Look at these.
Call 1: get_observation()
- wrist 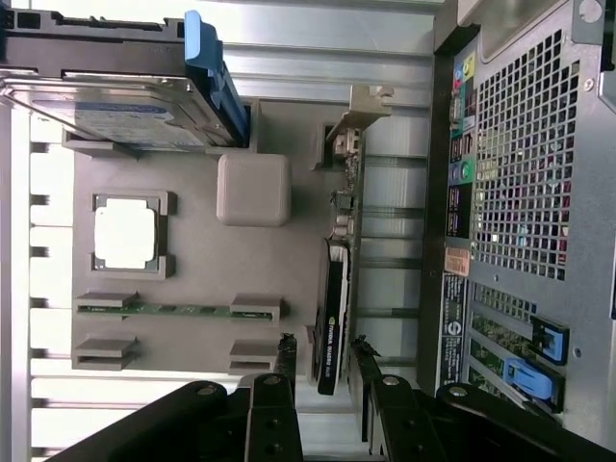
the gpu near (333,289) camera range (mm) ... 216
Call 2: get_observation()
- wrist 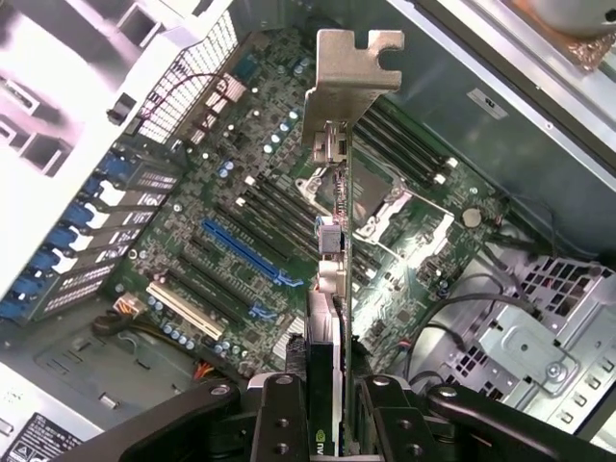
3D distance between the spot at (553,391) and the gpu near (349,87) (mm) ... 341
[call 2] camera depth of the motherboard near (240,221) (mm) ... 378
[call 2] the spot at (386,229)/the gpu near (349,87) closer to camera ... gpu near (349,87)
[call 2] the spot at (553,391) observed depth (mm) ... 320
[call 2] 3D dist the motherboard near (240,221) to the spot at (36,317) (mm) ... 183
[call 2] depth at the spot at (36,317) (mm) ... 280
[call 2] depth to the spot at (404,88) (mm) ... 339
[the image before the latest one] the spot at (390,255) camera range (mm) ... 299
